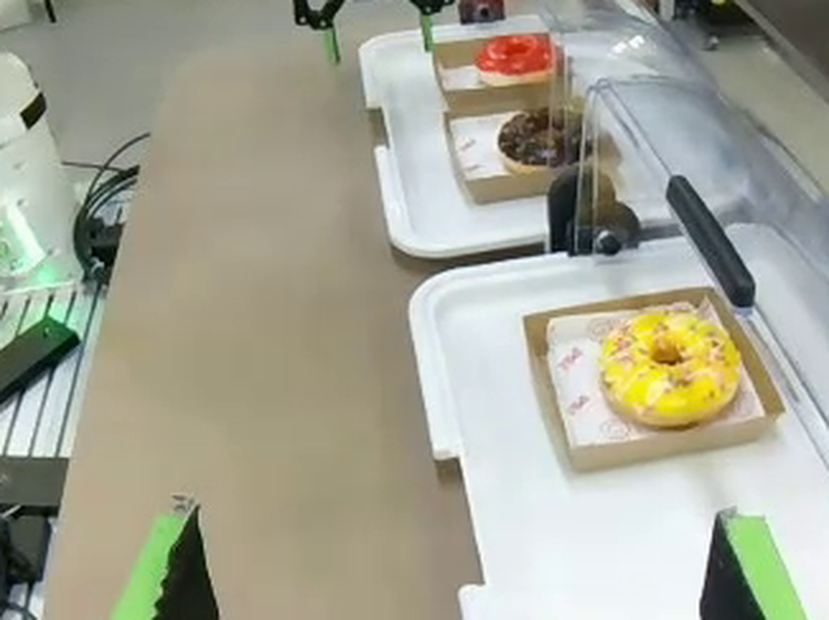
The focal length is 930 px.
If you ran np.fliplr on the photo, which side would the shallow brown cardboard tray seen at (710,435) appear on, right or left?
(A) right
(B) left
(B) left
Should the camera swing left or right to bring the shallow brown cardboard tray seen at (710,435) toward the centre of the view?
(A) left
(B) right
(B) right
